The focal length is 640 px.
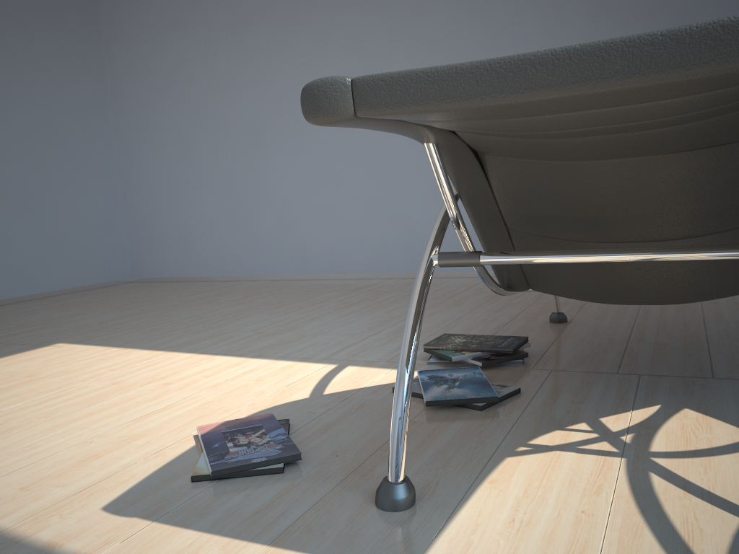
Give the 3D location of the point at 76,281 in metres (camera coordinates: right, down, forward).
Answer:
(-2.45, 0.04, 5.35)

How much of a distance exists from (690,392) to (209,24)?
15.3 feet

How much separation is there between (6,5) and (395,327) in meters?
4.16

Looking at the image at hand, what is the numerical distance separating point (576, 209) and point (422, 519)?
2.24 feet

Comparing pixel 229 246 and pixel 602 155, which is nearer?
pixel 602 155

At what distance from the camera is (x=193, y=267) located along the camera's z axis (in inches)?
218

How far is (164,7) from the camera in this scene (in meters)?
5.30

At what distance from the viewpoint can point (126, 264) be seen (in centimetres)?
584

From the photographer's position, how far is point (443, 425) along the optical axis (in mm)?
1553

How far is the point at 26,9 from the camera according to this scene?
16.3 ft

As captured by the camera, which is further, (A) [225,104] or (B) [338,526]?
(A) [225,104]

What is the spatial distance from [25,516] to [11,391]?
3.67 feet

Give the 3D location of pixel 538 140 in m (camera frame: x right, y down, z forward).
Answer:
(0.28, -0.22, 1.05)

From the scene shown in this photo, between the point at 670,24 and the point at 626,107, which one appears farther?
the point at 670,24

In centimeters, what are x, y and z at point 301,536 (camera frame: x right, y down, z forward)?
(-11, 43, 107)

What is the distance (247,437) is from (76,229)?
14.8 ft

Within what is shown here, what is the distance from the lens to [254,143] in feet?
16.7

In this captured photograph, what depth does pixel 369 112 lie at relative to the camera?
0.72 metres

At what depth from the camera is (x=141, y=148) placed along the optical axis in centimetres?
561

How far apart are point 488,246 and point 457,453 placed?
50cm

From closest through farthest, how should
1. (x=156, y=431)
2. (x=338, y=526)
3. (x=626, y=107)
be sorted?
(x=626, y=107)
(x=338, y=526)
(x=156, y=431)

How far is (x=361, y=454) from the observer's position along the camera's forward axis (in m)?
1.41

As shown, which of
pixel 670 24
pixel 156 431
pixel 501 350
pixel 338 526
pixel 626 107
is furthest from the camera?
pixel 670 24
